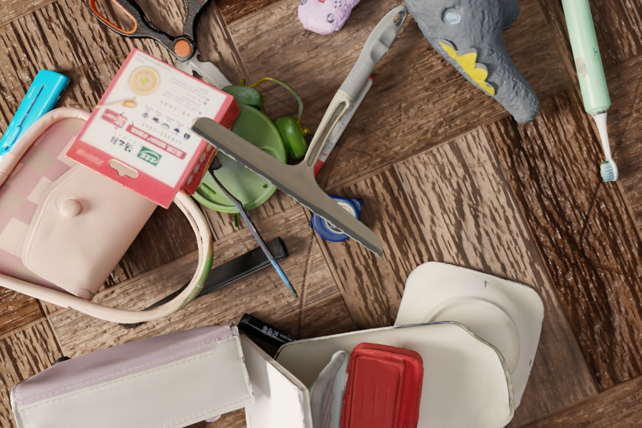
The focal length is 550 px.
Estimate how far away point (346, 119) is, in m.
0.608
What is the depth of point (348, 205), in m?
0.602
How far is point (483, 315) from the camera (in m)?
0.592
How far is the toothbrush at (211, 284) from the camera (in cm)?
62.4
